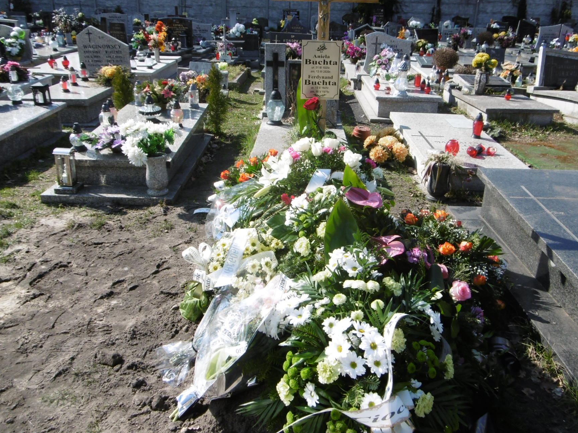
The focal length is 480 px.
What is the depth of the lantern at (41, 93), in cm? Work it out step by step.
Endpoints: (40, 84), (40, 105)
True span ~ 22.4 cm
Span in pixels = 105 - 84 = 21 px
Distance from the camera = focal length * true span / span in pixels = 480 * 22.4 / 21 = 512.0 cm
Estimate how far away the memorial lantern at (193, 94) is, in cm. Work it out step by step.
Endpoints: (192, 83), (193, 108)
True span ~ 26.0 cm
Span in pixels = sqrt((193 - 192)**2 + (108 - 83)**2) = 25 px
Distance from the camera = focal length * true span / span in pixels = 480 * 26.0 / 25 = 499.2 cm
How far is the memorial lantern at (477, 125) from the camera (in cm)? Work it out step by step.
Endpoints: (480, 112), (476, 138)
True span ~ 25.9 cm
Span in pixels = sqrt((480 - 476)**2 + (138 - 112)**2) = 26 px
Distance from the camera = focal length * true span / span in pixels = 480 * 25.9 / 26 = 478.2 cm
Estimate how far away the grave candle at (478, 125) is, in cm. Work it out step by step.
Endpoints: (480, 112), (475, 138)
True span ~ 25.9 cm
Span in pixels = sqrt((480 - 475)**2 + (138 - 112)**2) = 26 px
Distance from the camera = focal length * true span / span in pixels = 480 * 25.9 / 26 = 478.2 cm
